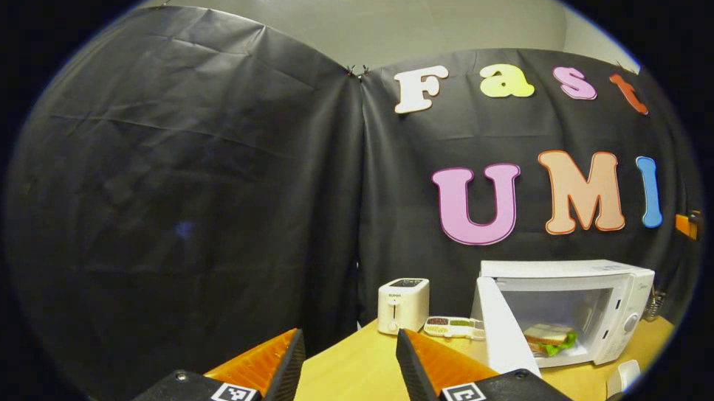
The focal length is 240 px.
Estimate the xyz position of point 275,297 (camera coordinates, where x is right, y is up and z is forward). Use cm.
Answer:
(-21.9, -29.0, 55.6)

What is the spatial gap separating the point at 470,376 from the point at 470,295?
0.77 meters

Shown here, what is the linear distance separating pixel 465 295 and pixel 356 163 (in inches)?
28.28

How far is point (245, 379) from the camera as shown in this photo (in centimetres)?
6.2

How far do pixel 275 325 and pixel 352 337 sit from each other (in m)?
0.22

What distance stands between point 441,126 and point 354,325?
0.97 meters

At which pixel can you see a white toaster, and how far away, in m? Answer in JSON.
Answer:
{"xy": [403, 305], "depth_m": 0.560}

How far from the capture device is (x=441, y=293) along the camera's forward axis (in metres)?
0.75

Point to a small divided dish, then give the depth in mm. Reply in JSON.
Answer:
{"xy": [455, 325], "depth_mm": 578}

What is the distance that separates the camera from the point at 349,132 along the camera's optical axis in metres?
0.99

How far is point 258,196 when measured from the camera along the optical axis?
0.59 m

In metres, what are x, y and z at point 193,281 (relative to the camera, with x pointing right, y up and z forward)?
(-0.355, -0.188, 0.394)

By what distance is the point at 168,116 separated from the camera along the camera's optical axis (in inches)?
15.32

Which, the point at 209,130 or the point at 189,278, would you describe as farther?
the point at 209,130

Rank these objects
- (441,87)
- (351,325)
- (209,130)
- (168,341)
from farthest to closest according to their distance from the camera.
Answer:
(441,87) → (351,325) → (209,130) → (168,341)

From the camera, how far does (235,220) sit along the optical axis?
51.6cm

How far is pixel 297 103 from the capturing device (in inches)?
29.90

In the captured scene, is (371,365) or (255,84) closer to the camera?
(371,365)

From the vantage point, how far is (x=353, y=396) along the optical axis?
0.27m

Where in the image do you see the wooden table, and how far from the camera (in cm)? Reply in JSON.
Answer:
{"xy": [350, 393], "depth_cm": 28.0}

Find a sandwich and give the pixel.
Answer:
(548, 337)

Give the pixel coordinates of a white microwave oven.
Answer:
(586,283)
